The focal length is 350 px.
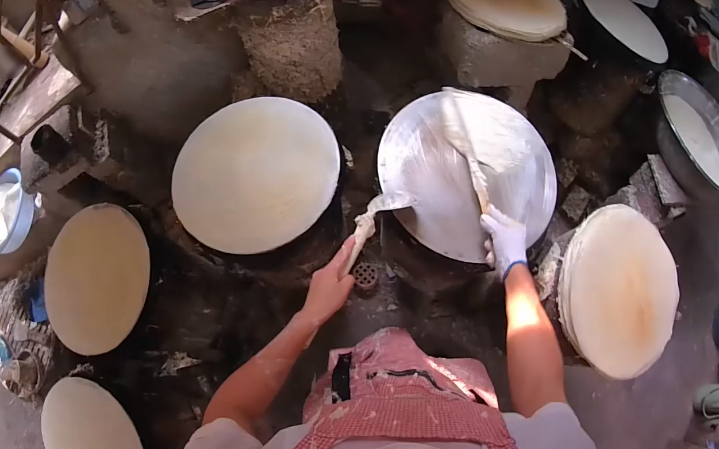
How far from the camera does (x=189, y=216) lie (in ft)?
2.331

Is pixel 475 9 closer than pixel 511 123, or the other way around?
pixel 511 123

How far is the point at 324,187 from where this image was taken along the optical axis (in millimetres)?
722

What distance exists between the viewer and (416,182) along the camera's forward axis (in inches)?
27.27

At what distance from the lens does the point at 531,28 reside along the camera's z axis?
80.4 centimetres

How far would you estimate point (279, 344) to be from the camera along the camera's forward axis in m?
0.476

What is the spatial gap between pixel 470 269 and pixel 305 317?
33.9cm

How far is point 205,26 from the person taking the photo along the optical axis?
0.933m

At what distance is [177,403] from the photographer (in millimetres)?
785

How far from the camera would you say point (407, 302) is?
142.0cm

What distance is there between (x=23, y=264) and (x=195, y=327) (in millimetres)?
915

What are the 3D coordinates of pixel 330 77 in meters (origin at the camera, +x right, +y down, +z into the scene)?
(-0.080, -0.462, 1.041)

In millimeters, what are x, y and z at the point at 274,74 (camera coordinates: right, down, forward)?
(-243, -451, 967)

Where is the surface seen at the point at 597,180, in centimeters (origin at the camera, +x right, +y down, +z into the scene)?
(114.4, -19.3, 138.5)

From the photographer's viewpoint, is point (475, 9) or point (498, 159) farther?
point (475, 9)

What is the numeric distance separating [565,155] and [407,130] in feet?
3.382

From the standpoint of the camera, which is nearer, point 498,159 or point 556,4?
point 498,159

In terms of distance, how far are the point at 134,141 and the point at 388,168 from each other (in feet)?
3.269

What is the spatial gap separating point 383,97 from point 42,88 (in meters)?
1.555

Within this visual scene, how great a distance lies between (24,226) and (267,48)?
1.070 m

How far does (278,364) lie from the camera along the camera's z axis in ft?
1.522
